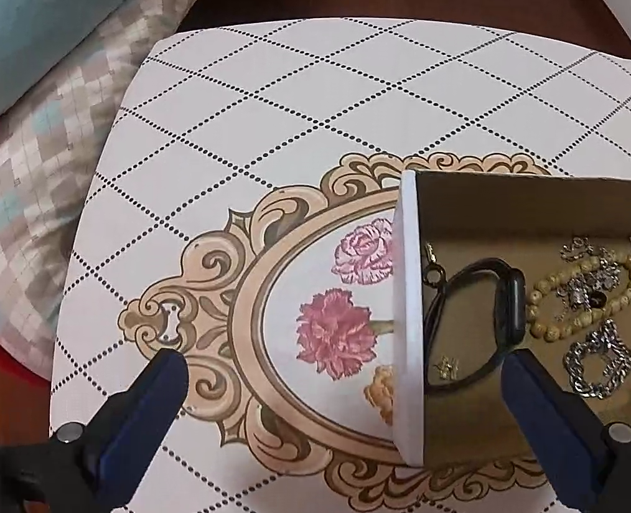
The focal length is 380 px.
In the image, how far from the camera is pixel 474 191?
161mm

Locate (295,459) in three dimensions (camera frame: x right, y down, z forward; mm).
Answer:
(-12, 109, 185)

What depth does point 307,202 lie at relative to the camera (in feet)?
0.758

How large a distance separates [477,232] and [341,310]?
0.289 ft

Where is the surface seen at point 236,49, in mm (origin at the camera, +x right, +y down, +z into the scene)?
(-69, -173, 284)

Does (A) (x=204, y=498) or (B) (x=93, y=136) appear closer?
(A) (x=204, y=498)

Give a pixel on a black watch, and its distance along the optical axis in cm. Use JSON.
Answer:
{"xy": [470, 322], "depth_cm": 19.6}

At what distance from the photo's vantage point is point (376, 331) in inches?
7.98

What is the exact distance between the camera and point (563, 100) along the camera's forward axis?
0.783 feet

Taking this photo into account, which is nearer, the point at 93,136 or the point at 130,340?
the point at 130,340

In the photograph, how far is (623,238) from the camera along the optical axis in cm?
19.5

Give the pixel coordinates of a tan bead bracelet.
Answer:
(581,296)

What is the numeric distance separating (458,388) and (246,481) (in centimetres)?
12.7

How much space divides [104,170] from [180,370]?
21.9 centimetres

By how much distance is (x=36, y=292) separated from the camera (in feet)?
0.799

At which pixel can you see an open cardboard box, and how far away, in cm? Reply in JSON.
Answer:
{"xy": [409, 315], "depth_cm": 13.4}

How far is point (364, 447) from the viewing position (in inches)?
7.22

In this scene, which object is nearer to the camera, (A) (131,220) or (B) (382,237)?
(B) (382,237)

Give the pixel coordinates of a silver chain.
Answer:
(597, 365)

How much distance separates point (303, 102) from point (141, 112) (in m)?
0.135

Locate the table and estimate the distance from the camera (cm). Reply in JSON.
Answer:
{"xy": [339, 97], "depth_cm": 25.5}

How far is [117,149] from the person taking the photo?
26.3 centimetres
